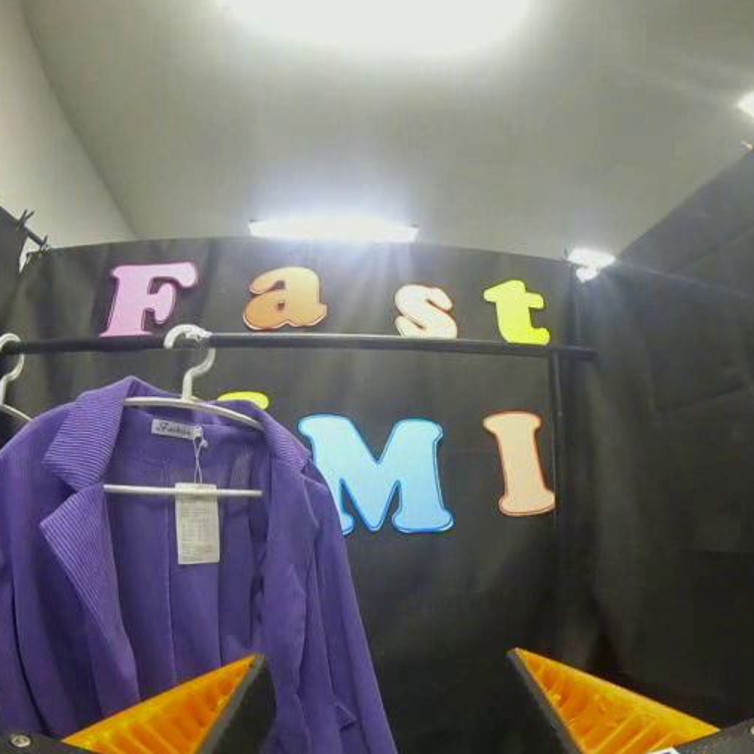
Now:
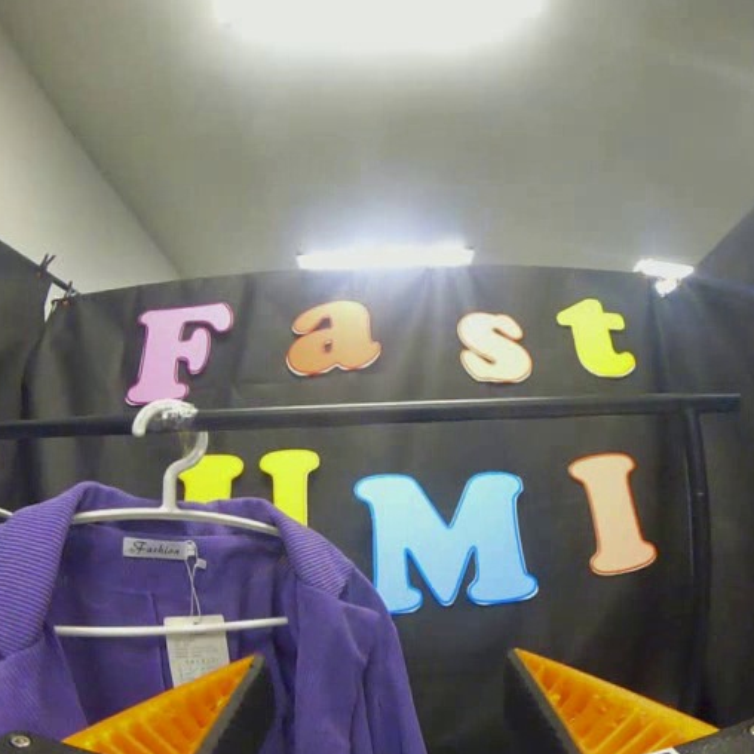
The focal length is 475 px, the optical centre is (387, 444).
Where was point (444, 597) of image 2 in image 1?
[372, 523]
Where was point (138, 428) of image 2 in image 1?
[168, 342]
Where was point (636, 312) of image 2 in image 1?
[556, 294]
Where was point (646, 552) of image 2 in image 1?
[548, 499]
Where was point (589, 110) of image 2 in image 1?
[549, 109]
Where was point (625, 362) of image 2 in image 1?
[540, 336]
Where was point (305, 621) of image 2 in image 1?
[275, 486]
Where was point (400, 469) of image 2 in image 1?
[337, 412]
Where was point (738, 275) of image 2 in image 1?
[653, 266]
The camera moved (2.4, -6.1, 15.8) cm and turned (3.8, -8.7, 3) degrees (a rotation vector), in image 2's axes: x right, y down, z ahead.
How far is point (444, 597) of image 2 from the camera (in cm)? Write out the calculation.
In image 1: (372, 523)
Lens distortion: too large to triangulate
Depth: about 82.9 cm
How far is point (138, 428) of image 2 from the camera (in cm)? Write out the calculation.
In image 1: (168, 342)
Lens distortion: too large to triangulate
Depth: about 31.1 cm
